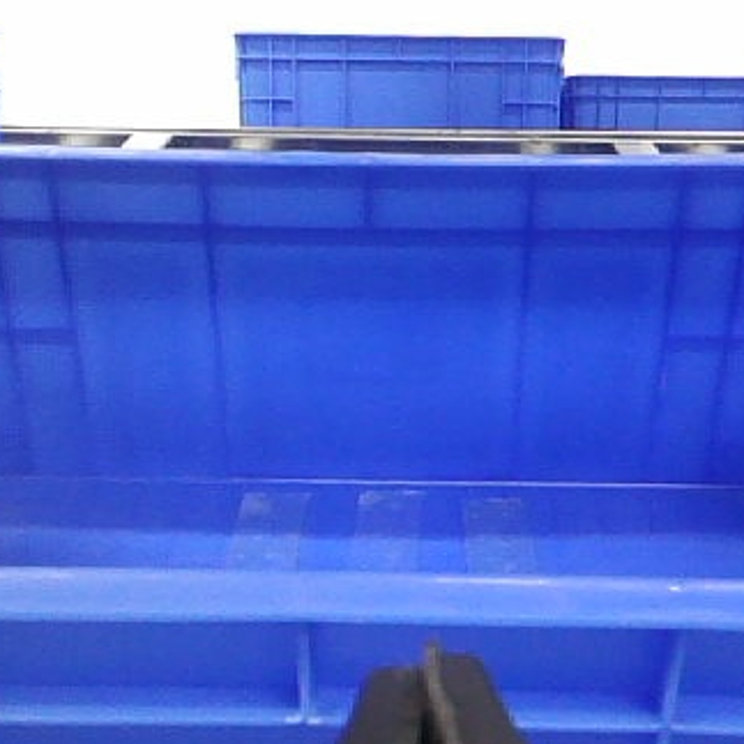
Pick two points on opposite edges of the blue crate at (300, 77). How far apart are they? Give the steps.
True size ≈ 38.4 cm
Edge pixels: (240, 80), (560, 84)
Size in pixels = √((560 - 240)² + (84 - 80)²) = 320 px
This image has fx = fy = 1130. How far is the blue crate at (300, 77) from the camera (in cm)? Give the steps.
Depth = focal length × true size / size in pixels = 1130 × 38.4 / 320 = 135.6 cm
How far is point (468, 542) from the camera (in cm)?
48.7
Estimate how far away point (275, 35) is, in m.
1.34
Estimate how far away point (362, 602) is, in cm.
19.9
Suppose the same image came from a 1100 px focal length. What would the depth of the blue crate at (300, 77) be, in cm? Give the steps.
Depth = focal length × true size / size in pixels = 1100 × 38.4 / 320 = 132.0 cm
